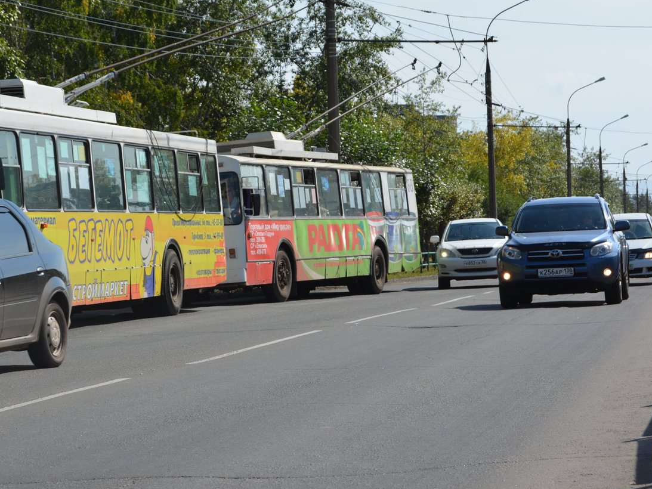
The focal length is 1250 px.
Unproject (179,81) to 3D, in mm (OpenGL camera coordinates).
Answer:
(-7066, 7863, -60020)

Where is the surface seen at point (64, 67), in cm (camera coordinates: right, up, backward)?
(-1048, 712, -4965)

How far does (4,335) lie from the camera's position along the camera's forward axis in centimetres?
1154

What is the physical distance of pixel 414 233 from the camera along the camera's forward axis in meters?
34.5

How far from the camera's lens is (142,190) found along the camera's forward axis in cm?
2067

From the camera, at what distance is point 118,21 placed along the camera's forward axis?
174ft

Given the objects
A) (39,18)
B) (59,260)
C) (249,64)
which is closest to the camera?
(59,260)

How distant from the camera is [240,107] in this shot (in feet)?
199

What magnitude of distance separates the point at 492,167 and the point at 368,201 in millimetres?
16800

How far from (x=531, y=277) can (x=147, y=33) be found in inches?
1392

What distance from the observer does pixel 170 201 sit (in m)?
21.8

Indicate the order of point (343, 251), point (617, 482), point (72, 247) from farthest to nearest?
point (343, 251)
point (72, 247)
point (617, 482)

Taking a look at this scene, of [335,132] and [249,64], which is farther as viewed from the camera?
[249,64]

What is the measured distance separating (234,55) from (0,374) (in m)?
49.5

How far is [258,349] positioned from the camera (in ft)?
46.4

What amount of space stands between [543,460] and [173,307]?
15129mm

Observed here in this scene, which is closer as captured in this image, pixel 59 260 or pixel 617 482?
pixel 617 482

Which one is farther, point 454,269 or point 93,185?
point 454,269

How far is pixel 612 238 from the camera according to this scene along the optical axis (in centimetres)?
2154

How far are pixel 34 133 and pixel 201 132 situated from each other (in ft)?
147

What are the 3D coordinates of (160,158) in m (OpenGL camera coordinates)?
(-2.88, 1.49, -21.57)

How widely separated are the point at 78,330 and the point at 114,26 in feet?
117

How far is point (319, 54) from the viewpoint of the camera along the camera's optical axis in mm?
62524
